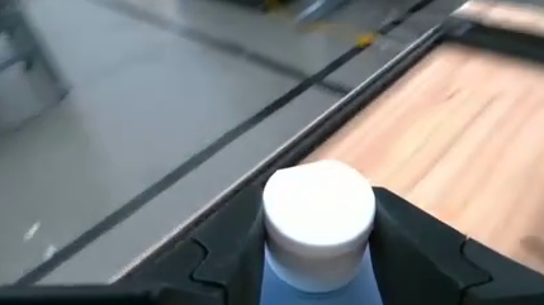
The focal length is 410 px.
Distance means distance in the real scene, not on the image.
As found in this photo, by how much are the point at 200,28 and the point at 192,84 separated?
0.76 meters

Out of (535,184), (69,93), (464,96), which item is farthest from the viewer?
(69,93)

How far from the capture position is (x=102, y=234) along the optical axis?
1602mm

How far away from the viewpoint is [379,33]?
2.50 meters

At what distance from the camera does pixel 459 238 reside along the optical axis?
2.89 inches

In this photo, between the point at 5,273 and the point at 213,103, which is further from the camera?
the point at 213,103

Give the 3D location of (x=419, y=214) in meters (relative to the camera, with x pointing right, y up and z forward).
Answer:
(0.031, -0.013, 0.085)

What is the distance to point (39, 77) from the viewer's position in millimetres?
2702

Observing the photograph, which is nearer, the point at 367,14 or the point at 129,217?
the point at 129,217

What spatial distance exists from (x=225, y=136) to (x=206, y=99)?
1.203 ft

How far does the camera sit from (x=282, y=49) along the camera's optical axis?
8.234 feet

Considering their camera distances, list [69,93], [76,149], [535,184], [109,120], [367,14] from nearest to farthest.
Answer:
[535,184] → [76,149] → [109,120] → [69,93] → [367,14]

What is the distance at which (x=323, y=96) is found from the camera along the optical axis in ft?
6.78

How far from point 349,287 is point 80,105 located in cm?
253.3

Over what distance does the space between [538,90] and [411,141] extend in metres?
0.20

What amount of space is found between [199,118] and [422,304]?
81.59 inches

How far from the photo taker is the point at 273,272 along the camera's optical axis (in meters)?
0.11

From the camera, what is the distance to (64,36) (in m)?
3.15

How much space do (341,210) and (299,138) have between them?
42.4cm

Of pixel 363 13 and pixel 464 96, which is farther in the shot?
pixel 363 13

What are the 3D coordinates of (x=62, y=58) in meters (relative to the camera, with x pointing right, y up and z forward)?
(-1.470, 0.661, 2.874)

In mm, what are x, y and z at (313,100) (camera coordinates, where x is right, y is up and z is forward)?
(210, 263, 2059)

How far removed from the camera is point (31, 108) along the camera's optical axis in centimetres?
242.5
